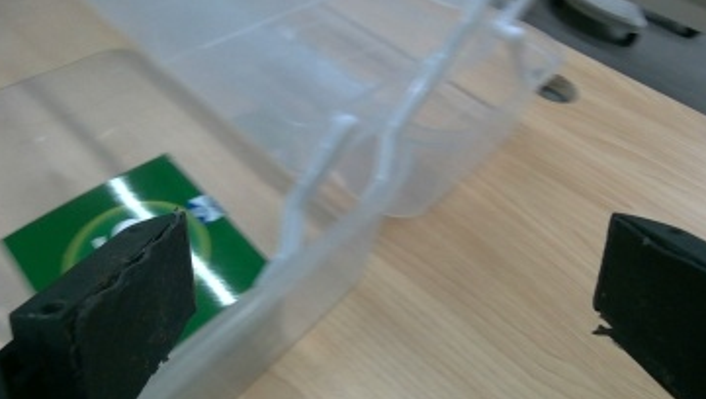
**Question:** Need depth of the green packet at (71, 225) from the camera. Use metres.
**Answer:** 0.269 metres

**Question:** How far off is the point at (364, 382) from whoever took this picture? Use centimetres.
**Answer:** 22.9 centimetres

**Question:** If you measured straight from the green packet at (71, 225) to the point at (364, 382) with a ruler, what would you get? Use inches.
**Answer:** 8.1 inches

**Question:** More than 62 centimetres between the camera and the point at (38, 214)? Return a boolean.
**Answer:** false

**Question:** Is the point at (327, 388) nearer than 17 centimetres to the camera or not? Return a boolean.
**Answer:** false

